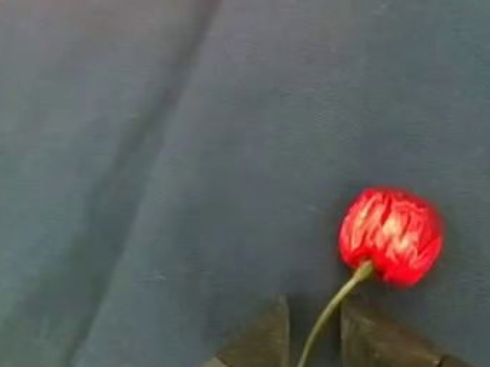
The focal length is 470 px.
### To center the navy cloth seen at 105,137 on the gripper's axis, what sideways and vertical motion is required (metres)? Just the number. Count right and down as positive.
-0.051, -0.038

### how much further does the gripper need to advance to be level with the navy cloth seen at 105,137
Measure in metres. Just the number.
0.019

